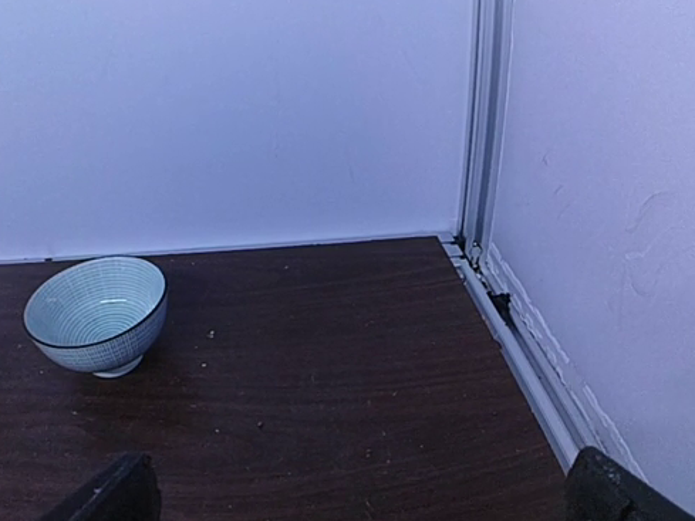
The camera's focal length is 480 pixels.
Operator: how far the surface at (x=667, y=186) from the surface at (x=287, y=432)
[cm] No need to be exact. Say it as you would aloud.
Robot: twenty-seven centimetres
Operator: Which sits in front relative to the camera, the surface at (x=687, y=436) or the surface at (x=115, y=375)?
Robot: the surface at (x=687, y=436)
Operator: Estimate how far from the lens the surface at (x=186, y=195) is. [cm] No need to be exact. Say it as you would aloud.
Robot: forty-seven centimetres
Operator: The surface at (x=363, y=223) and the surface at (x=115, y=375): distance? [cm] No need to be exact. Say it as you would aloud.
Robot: thirty centimetres
